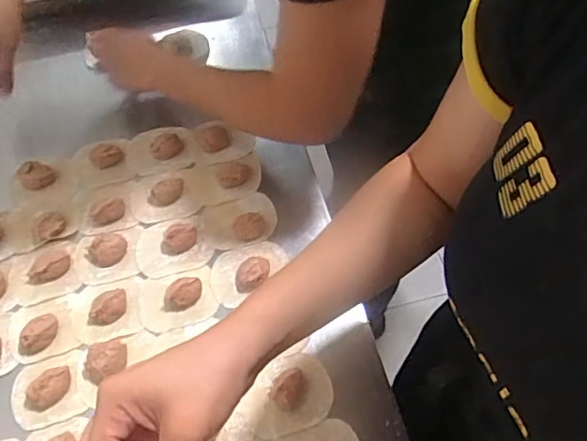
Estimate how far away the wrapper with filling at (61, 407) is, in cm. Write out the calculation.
Opposite edges: (10, 401), (82, 378)
Actual size: about 7.5 cm
Size in pixels = sqrt((82 - 10)^2 + (401 - 378)^2) = 76 px
Focal length: about 550 px
Distance = focal length * actual size / size in pixels = 550 * 7.5 / 76 = 54.3 cm
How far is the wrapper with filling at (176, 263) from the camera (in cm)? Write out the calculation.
Opposite edges: (138, 267), (213, 249)
Actual size: about 8.9 cm
Size in pixels = sqrt((213 - 138)^2 + (267 - 249)^2) = 77 px
Distance = focal length * actual size / size in pixels = 550 * 8.9 / 77 = 63.6 cm
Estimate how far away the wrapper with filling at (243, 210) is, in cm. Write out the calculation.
Opposite edges: (201, 234), (275, 210)
Actual size: about 9.2 cm
Size in pixels = sqrt((275 - 201)^2 + (234 - 210)^2) = 78 px
Distance = focal length * actual size / size in pixels = 550 * 9.2 / 78 = 64.9 cm
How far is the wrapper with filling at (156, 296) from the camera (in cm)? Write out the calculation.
Opposite edges: (138, 313), (214, 294)
Actual size: about 8.4 cm
Size in pixels = sqrt((214 - 138)^2 + (313 - 294)^2) = 78 px
Distance = focal length * actual size / size in pixels = 550 * 8.4 / 78 = 59.2 cm
